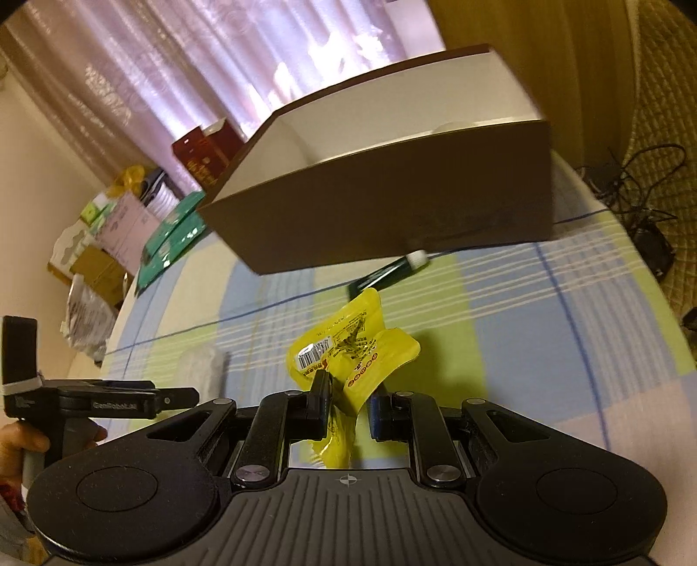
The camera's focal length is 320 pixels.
The brown open box at (x=392, y=213) appears at a camera distance of 27 centimetres.
Seen from the camera, the spot at (x=578, y=285) lies at a depth of 21 centimetres.
The z-distance from the camera to the yellow snack packet at (x=348, y=348) is 13 centimetres.
The distance from the camera to the spot at (x=353, y=61) is 114 centimetres.
The camera's distance to the spot at (x=213, y=133) comes out to 46 centimetres.
The spot at (x=470, y=373) appears at a camera distance of 22 centimetres.
Comparing the spot at (x=319, y=422) and the spot at (x=492, y=187), the more distant object is the spot at (x=492, y=187).
